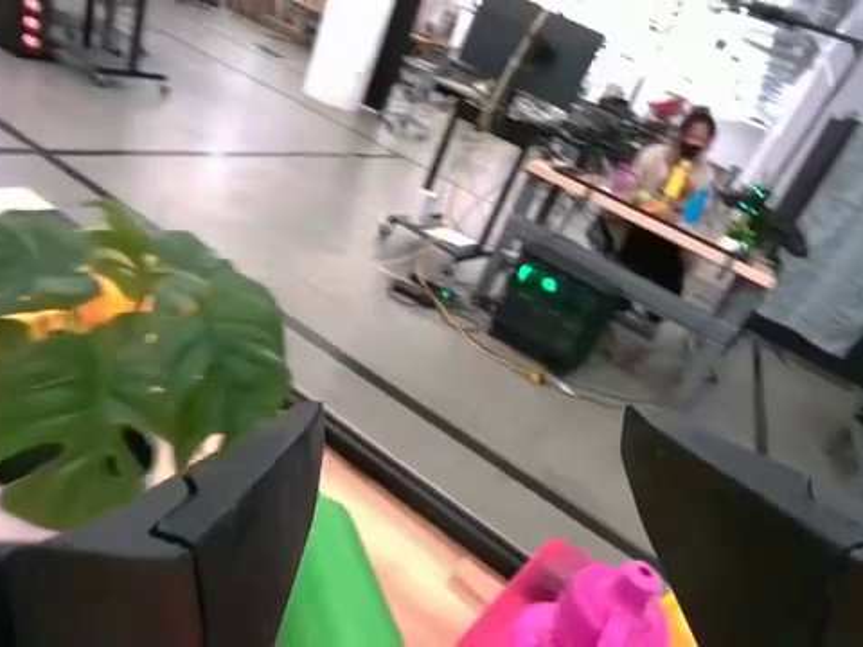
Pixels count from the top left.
In this image, is the pink bottle at (604, 613) less than 0.09 m from the tips of the fingers?
A. No B. Yes
A
